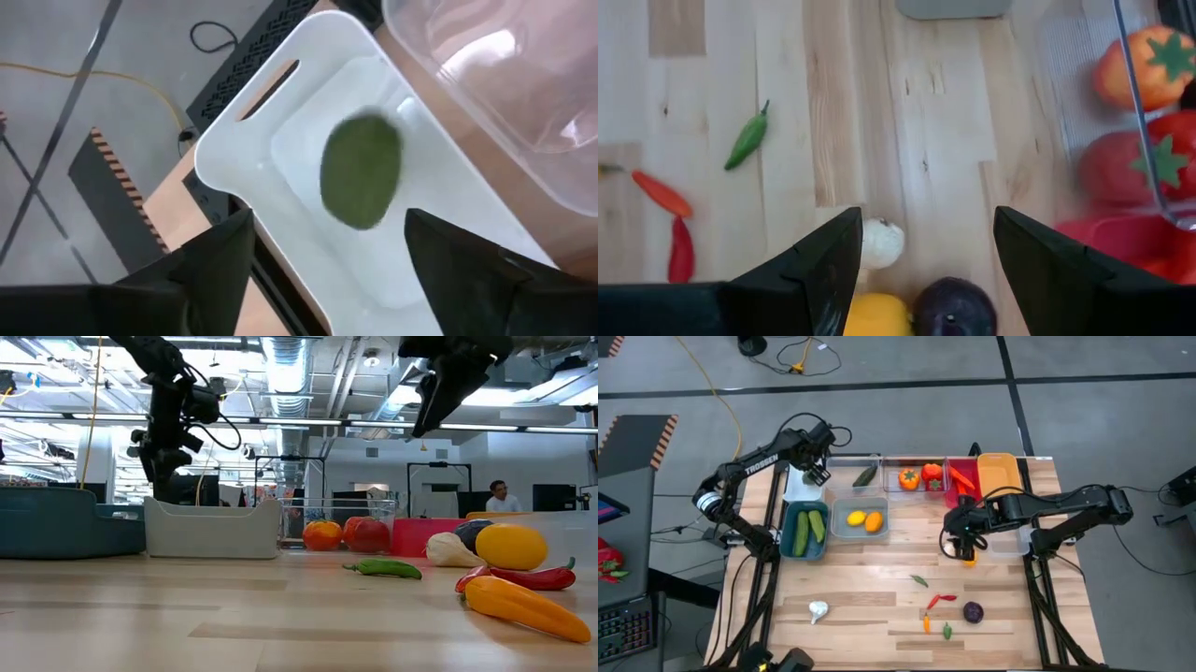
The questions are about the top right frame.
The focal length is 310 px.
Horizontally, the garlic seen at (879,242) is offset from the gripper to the left.
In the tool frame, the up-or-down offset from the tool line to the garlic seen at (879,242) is eight centimetres down.
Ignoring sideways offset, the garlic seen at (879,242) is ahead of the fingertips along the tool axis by ten centimetres.
